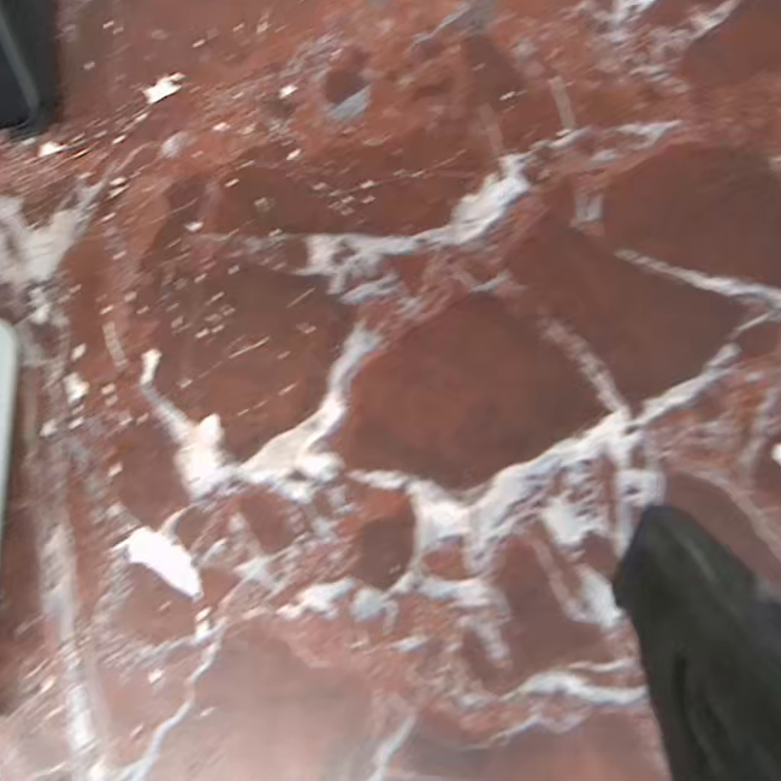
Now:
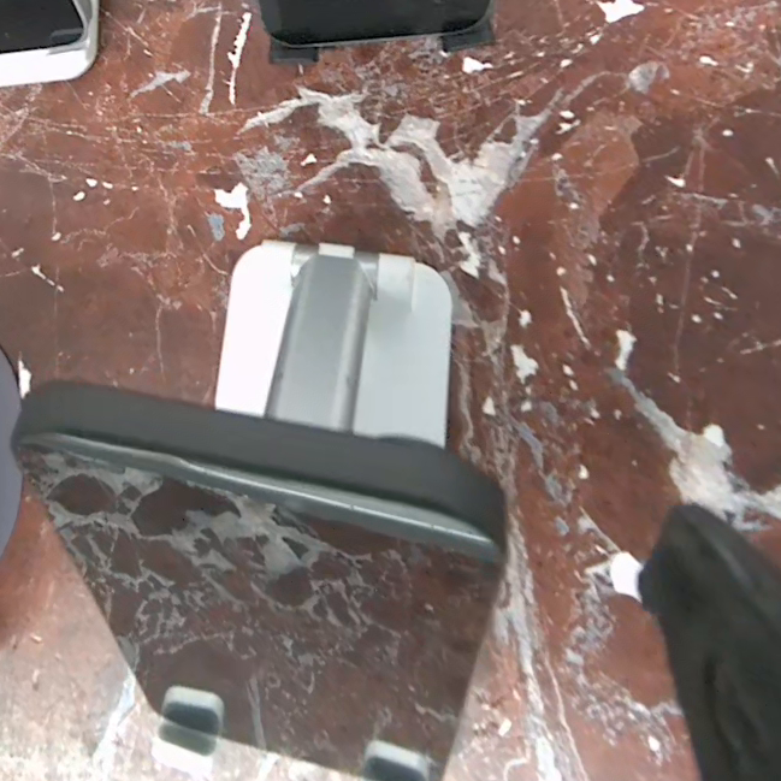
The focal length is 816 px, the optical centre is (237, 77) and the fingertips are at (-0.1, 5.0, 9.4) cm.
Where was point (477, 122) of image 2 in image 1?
[50, 195]
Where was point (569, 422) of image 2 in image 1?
[108, 431]
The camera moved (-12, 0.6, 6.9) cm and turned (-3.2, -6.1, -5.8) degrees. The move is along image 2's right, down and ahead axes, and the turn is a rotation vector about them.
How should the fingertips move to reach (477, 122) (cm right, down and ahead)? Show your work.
Same point in image 1: (50, 195)
Lens distortion: small
Corrected for the turn = (50, 195) rotated by (3.2, 6.1, 5.8) degrees = (132, 132)
Parallax in x = 132 − 477 = -345 px
Pixels from centre = 132 − 237 = -105 px
Depth = (focal length × move right − pixels from centre × move ahead) / parallax = (816 × (-12) − (-105) × 6.9) / (-345) = (-9792 − (-724.5)) / (-345) = -9067.5 / (-345) = 26.3 cm
Right of the camera ≈ 7.7 cm
Down from the camera ≈ 1.3 cm
From the fingertips = (right, down, depth) − fingertips = (7.7, 1.3, 26.3) − (-0.1, 5.0, 9.4) = (7.8, -3.7, 16.9) cm
Would the fingertips close on that exact spot? no
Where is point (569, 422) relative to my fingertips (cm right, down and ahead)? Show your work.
Same point in image 1: (108, 431)
Lens distortion: small
Corrected for the turn = (108, 431) rotated by (3.2, 6.1, 5.8) degrees = (166, 364)
Parallax in x = 166 − 569 = -403 px
Pixels from centre = 166 − 237 = -71 px
Depth = (focal length × move right − pixels from centre × move ahead) / parallax = (816 × (-12) − (-71) × 6.9) / (-403) = (-9792 − (-489.9)) / (-403) = -9302.1 / (-403) = 23.1 cm
Right of the camera ≈ 9.4 cm
Down from the camera ≈ 9.2 cm
From the fingertips = (right, down, depth) − fingertips = (9.4, 9.2, 23.1) − (-0.1, 5.0, 9.4) = (9.5, 4.2, 13.7) cm
Would the fingertips close on that exact spot? no
